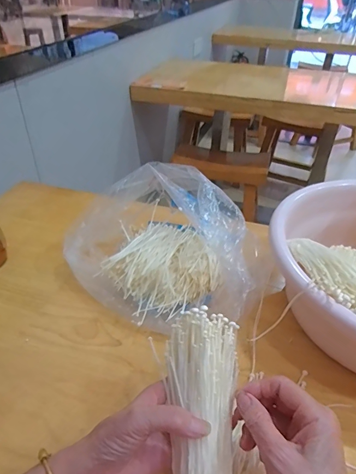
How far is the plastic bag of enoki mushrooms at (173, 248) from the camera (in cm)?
49.3
